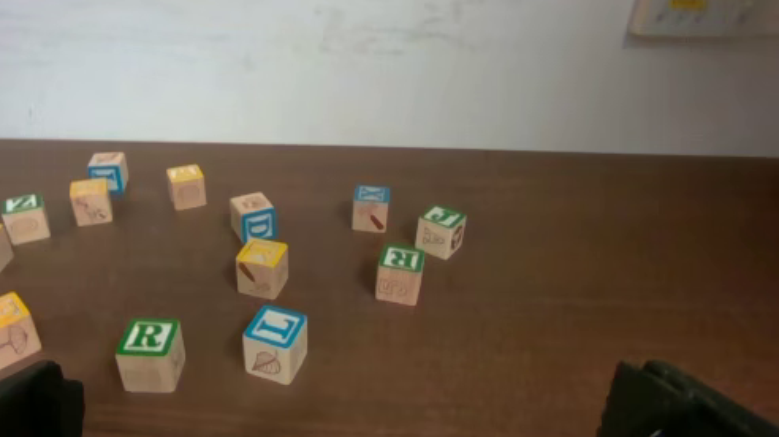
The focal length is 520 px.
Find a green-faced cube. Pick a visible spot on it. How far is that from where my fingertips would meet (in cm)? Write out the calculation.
Where the fingertips would meet: at (317, 394), depth ≈ 9.5 cm
Green-faced cube: at (152, 350), depth ≈ 29.4 cm
Ahead = object depth − fingertip depth = 29.4 − 9.5 = 19.9 cm
Right of the fingertips ≈ -9.5 cm
Down from the fingertips ≈ 4.8 cm
Distance = √(ahead² + right² + down²) = √(19.9² + (-9.5)² + 4.8²) = 22.6 cm
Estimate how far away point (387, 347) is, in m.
0.348
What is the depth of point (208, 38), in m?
0.582
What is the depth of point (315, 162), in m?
0.604
